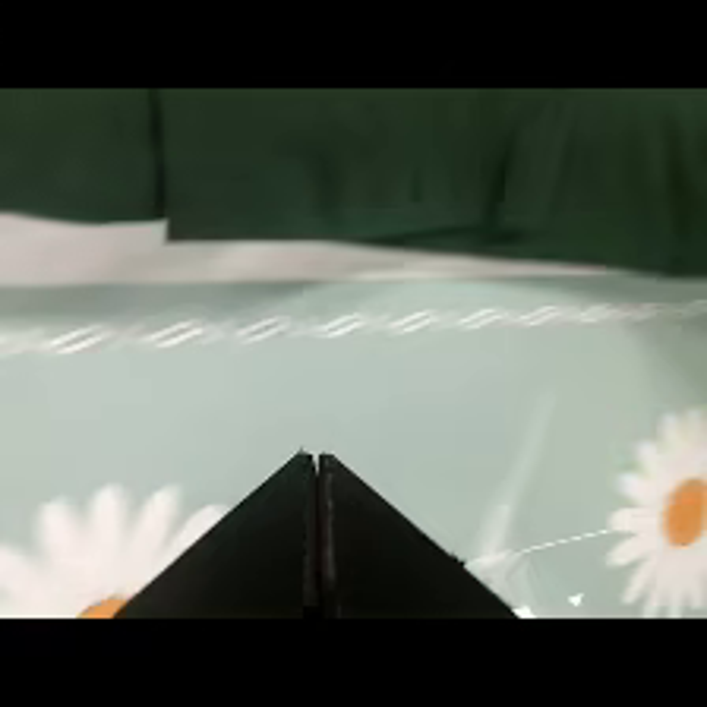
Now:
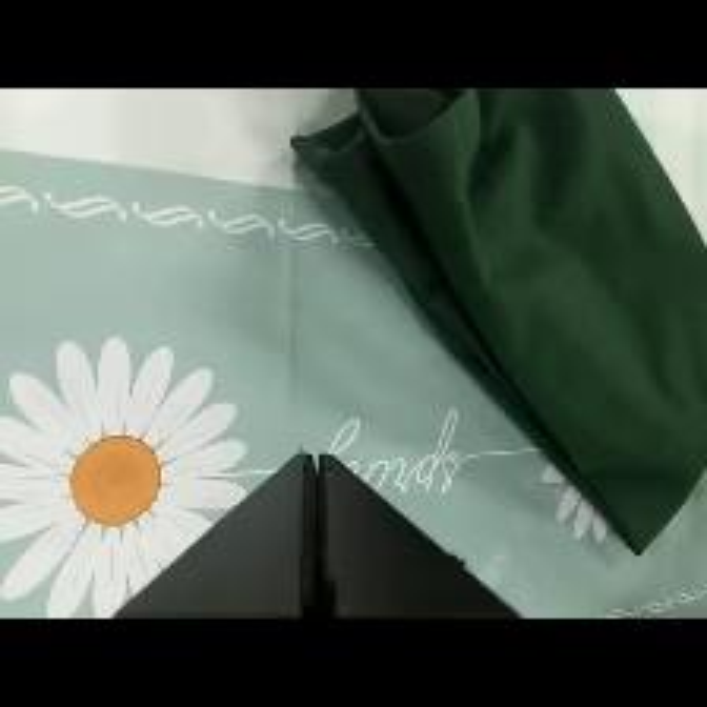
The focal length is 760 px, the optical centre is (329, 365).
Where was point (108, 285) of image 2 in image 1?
[97, 429]
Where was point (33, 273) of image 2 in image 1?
[9, 428]
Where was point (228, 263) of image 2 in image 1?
[234, 382]
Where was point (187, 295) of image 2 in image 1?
[188, 425]
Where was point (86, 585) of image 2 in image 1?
out of view
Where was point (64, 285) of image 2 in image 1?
[46, 436]
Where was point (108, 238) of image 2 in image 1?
[93, 376]
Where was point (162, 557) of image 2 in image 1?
out of view
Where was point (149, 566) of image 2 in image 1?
out of view
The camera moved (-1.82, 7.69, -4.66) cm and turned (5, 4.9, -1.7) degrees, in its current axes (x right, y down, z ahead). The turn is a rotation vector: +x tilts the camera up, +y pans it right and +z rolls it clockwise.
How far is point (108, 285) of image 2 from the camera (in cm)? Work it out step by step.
Same point in image 1: (97, 429)
Lens distortion: small
Corrected for the turn = (97, 429) rotated by (-5, -4.9, 1.7) degrees = (18, 491)
Disparity in y = 491 - 285 = 206 px
Pixels from centre = 491 - 365 = 126 px
Depth = (focal length * move down - pixels from centre * move ahead) / disparity = (760 * 7.69 - 126 * (-4.66)) / 206 = (5844.4 - (-587.16)) / 206 = 6431.56 / 206 = 31.2 cm
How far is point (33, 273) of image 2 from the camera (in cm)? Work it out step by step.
Same point in image 1: (9, 428)
Lens distortion: small
Corrected for the turn = (9, 428) rotated by (-5, -4.9, 1.7) degrees = (-78, 488)
Disparity in y = 488 - 273 = 215 px
Pixels from centre = 488 - 365 = 123 px
Depth = (focal length * move down - pixels from centre * move ahead) / disparity = (760 * 7.69 - 123 * (-4.66)) / 215 = (5844.4 - (-573.18)) / 215 = 6417.58 / 215 = 29.8 cm
